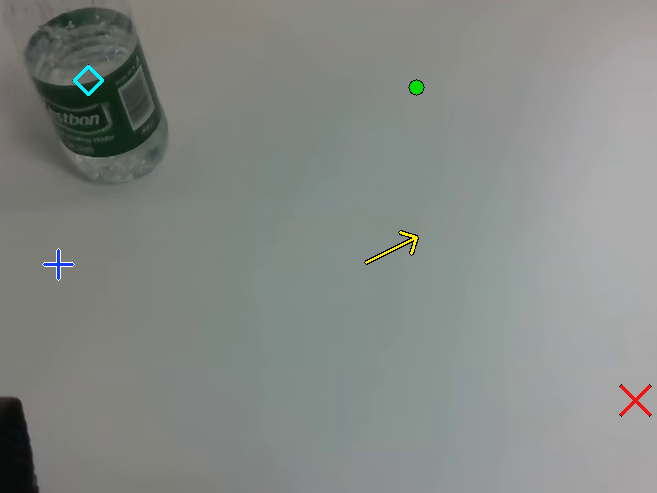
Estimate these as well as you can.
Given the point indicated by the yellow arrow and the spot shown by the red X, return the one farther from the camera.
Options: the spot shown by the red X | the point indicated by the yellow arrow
the point indicated by the yellow arrow
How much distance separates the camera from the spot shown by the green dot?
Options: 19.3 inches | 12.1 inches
19.3 inches
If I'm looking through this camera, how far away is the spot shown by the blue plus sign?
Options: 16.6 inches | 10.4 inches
16.6 inches
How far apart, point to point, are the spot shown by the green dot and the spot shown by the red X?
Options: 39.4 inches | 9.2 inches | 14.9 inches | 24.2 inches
9.2 inches
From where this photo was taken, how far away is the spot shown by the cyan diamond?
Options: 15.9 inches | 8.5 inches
15.9 inches
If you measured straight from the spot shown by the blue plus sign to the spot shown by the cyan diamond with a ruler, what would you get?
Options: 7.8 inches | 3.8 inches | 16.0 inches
3.8 inches
